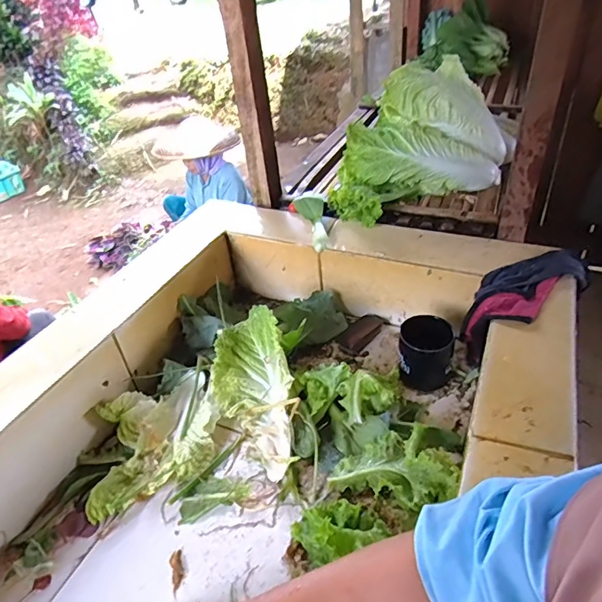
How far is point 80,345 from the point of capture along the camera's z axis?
637 millimetres

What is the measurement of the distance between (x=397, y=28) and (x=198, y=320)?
134.1cm

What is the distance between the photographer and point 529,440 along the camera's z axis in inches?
18.34

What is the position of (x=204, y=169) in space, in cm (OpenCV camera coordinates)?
(-43.9, -59.9, 208.9)

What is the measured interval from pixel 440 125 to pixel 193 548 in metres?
0.77

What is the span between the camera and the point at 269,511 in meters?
0.58

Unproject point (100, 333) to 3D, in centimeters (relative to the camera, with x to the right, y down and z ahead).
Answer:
(-28.7, 4.7, 65.5)

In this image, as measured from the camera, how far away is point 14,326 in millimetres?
1541

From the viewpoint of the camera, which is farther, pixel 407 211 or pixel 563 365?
pixel 407 211

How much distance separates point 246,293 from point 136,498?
44.8 cm

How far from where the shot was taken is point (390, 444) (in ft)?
1.99

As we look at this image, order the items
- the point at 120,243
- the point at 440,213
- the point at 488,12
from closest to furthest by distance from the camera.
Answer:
the point at 440,213 → the point at 488,12 → the point at 120,243

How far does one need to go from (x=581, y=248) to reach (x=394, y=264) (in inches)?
58.93

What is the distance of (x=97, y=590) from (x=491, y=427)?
0.48 metres

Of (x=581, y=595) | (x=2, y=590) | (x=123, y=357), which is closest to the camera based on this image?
(x=581, y=595)

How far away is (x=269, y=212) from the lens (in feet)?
2.99

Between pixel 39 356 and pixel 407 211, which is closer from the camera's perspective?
pixel 39 356

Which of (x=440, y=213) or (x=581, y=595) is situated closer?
(x=581, y=595)

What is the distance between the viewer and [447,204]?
33.23 inches

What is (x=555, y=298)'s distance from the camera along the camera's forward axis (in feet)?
2.04

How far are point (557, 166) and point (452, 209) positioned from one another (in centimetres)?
119.1

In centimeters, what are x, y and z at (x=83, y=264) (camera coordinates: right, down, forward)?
(-119.9, -20.0, 252.7)

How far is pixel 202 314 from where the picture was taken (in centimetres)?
80.8
